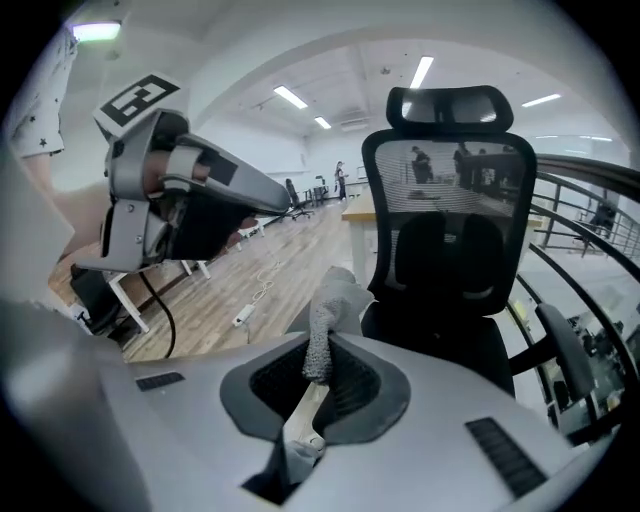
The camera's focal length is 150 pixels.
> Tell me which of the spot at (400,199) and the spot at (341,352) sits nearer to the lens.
The spot at (341,352).
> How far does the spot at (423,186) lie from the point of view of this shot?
Estimated at 33.7cm.
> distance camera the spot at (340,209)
It's about 420.3cm away.
